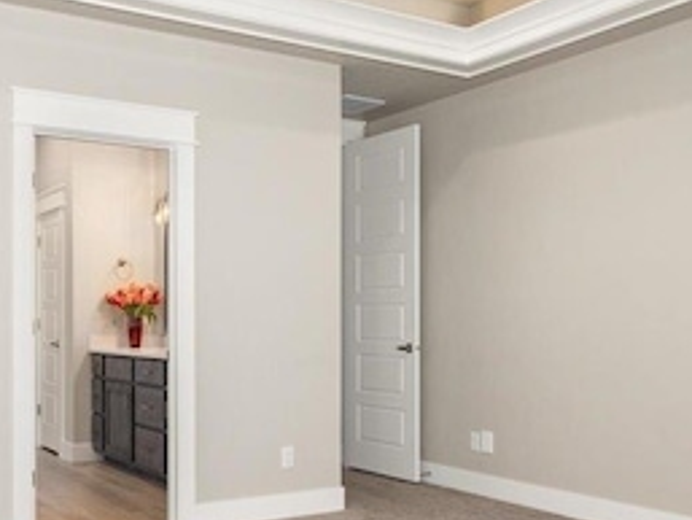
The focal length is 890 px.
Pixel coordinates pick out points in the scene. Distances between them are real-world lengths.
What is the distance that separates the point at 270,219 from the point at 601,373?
2.01 meters

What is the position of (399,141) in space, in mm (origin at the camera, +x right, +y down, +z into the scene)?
(344, -781, 6032)

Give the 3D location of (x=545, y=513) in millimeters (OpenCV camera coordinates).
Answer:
(1131, 1457, 5134)

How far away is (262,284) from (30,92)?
1.58 meters

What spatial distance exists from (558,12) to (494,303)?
70.0 inches

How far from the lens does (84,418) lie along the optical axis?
6758mm

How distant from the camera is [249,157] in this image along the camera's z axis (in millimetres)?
4886

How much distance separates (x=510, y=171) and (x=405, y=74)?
2.89ft

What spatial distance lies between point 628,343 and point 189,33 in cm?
284

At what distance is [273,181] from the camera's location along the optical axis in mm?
4975

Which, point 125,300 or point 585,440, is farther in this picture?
point 125,300

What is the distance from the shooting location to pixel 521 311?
5.48 meters

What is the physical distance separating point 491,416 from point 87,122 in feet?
9.91

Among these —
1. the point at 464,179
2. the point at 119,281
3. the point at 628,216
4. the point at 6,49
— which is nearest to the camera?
the point at 6,49

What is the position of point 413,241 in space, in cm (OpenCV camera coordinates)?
(43, -12, 593)

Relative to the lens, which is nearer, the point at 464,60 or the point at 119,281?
the point at 464,60

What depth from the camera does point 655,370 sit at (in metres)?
4.75

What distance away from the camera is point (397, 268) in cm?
603

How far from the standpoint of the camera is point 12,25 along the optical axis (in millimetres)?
4132

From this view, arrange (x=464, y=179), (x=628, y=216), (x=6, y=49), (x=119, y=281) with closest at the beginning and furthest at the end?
(x=6, y=49), (x=628, y=216), (x=464, y=179), (x=119, y=281)

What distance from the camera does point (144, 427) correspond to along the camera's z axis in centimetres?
591

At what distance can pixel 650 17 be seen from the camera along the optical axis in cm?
460
